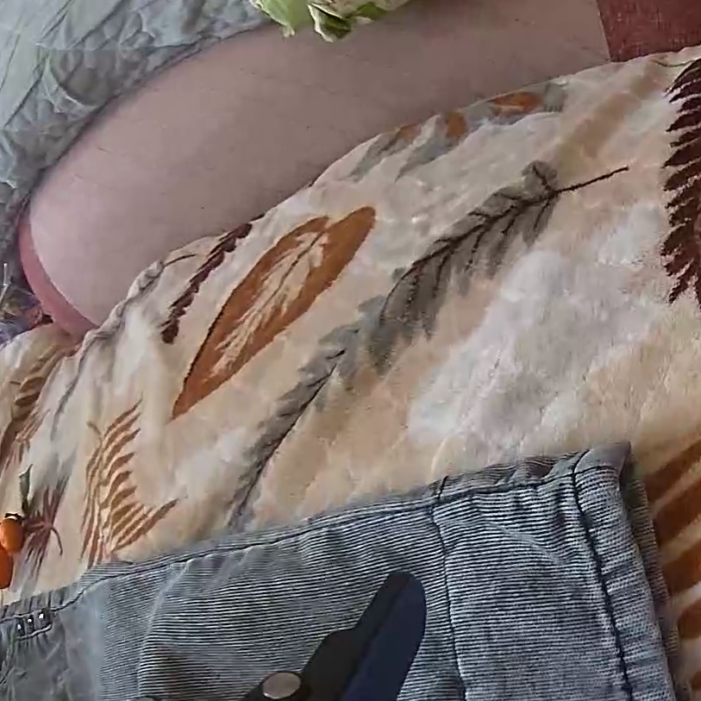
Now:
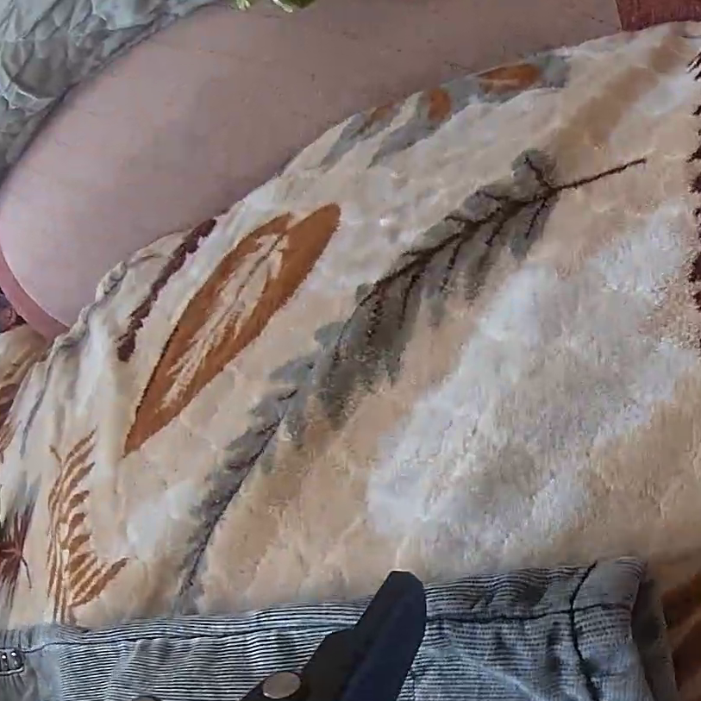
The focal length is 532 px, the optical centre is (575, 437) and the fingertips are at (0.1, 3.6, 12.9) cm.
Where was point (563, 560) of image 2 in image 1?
[566, 450]
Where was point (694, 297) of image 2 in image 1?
[664, 267]
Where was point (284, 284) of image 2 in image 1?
[328, 271]
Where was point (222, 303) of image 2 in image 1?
[267, 289]
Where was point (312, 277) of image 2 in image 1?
[353, 264]
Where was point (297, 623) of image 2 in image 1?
[347, 518]
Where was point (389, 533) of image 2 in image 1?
[427, 444]
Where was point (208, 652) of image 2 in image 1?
[261, 555]
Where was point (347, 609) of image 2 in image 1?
[392, 503]
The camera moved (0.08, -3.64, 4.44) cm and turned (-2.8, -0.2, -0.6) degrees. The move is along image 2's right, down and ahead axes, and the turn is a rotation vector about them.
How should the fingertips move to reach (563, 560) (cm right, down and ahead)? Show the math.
Match in image 1: (566, 450)
Lens distortion: small
With the camera's turn undone = (566, 450) rotated by (2.8, 0.2, 0.6) degrees = (568, 424)
Parallax in y = 424 - 560 = -136 px
Pixels from centre = 424 - 437 = -13 px
Depth = (focal length * move down - pixels from centre * move ahead) / parallax = (532 * (-3.64) - (-13) * 4.44) / (-136) = (-1936.48 - (-57.72)) / (-136) = -1878.76 / (-136) = 13.8 cm
Right of the camera = (x - centre x) * depth / focal length = (563 - 575) * 13.8 / 532 = -0.3 cm
Down from the camera = (y - centre y) * depth / focal length = (560 - 437) * 13.8 / 532 = 3.2 cm
Offset = (right, down, depth) - fingertips = (-0.3, 3.2, 13.8) - (0.1, 3.6, 12.9) = (-0.4, -0.4, 0.9) cm
If I closed now, would that point be between the fingertips? maybe
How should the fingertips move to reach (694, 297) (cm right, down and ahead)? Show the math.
Match in image 1: (664, 267)
Lens distortion: too large to triangulate
Depth ~ 16.2 cm
Right of the camera ~ 3.8 cm
Down from the camera ~ -4.4 cm
Offset = (right, down, depth) - fingertips = (3.8, -4.4, 16.2) - (0.1, 3.6, 12.9) = (3.7, -8.0, 3.3) cm
If I closed now, would that point be between the fingertips? no
